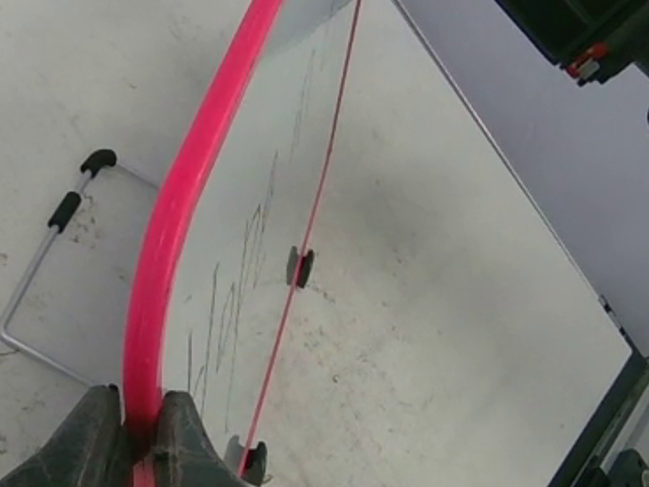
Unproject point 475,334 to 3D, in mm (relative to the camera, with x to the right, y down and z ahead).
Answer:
(124, 79, 676)

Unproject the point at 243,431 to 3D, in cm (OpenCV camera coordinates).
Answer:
(-4.9, 11.3, 45.2)

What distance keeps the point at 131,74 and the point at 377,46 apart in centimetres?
32.4

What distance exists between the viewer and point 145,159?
19.90 inches

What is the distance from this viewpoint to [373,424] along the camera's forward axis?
1.766 feet

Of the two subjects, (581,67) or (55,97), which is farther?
(55,97)

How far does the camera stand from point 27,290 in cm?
39.7

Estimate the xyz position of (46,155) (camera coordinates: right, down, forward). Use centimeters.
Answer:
(-16.9, -5.5, 45.0)

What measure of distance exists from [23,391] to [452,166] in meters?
0.52

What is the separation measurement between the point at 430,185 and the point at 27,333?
1.456 ft

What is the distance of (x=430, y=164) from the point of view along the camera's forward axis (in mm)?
756

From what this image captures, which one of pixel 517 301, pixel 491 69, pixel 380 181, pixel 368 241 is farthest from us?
pixel 491 69

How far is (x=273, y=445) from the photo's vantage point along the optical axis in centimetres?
46.6

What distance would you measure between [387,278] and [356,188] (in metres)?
0.08

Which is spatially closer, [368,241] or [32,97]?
[32,97]

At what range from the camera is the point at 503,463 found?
24.33 inches

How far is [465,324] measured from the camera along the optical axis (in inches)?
26.47

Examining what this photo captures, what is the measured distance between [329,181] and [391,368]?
159mm

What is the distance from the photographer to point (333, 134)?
67.1 cm

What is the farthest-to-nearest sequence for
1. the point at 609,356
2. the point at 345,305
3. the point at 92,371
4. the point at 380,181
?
the point at 609,356 → the point at 380,181 → the point at 345,305 → the point at 92,371

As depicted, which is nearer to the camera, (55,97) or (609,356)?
(55,97)

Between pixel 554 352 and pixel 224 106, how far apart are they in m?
0.66

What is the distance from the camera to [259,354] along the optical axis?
492mm
